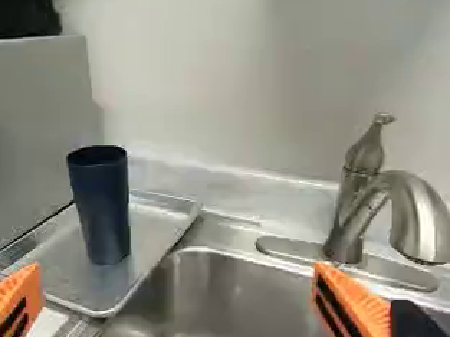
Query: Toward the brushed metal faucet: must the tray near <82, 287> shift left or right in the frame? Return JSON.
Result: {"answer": "right"}
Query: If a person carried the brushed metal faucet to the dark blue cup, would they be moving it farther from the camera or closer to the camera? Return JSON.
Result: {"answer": "farther"}
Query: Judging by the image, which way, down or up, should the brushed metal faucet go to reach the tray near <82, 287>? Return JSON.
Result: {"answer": "down"}
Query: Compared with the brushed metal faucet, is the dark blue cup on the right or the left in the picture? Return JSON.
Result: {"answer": "left"}
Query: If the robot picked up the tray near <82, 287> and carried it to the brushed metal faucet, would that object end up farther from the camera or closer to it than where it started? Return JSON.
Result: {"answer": "closer"}
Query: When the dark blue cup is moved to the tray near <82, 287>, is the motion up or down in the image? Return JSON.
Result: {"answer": "down"}
